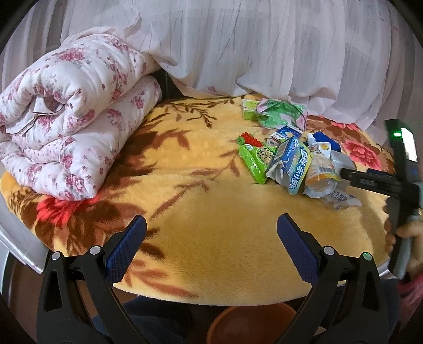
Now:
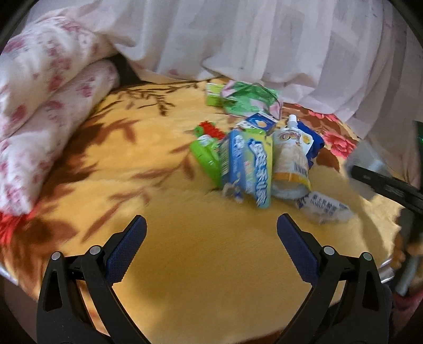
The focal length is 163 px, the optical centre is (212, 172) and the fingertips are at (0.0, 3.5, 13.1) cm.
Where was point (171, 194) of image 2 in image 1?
[223, 185]
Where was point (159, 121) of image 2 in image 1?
[206, 132]
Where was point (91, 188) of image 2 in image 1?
[156, 180]
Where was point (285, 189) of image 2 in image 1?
[314, 188]
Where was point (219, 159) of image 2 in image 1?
[261, 161]
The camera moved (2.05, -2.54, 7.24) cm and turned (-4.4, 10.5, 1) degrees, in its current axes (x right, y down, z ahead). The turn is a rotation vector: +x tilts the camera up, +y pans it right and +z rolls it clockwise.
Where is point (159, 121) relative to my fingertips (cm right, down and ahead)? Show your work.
Same point in image 1: (206, 132)
Lens distortion: too large to triangulate
Estimated depth ≈ 30.5 cm
Right of the camera ≈ -10.6 cm
Down from the camera ≈ -10.2 cm
Offset = (right, down, depth) − fingertips = (-10.6, -10.2, 30.5) − (0.0, 3.5, 13.1) = (-10.6, -13.7, 17.4) cm
Between the fingers? no
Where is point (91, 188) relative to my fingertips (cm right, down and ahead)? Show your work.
Same point in image 1: (156, 180)
Lens distortion: too large to triangulate
Estimated depth ≈ 17.4 cm
Right of the camera ≈ -16.3 cm
Down from the camera ≈ 2.1 cm
Offset = (right, down, depth) − fingertips = (-16.3, 2.1, 17.4) − (0.0, 3.5, 13.1) = (-16.3, -1.4, 4.3) cm
Between the fingers? no
